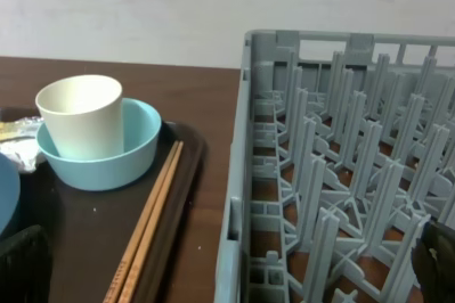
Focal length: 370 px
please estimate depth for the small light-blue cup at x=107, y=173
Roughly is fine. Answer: 34 cm
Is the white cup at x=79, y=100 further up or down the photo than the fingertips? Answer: Up
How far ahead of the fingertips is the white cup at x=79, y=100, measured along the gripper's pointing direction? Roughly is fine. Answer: 26 cm
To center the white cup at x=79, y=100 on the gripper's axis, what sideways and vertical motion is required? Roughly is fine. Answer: 15 cm left, then 6 cm down
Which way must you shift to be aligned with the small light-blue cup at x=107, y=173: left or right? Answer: Left
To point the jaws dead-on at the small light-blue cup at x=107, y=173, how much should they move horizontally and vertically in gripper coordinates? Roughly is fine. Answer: 11 cm left, then 11 cm down
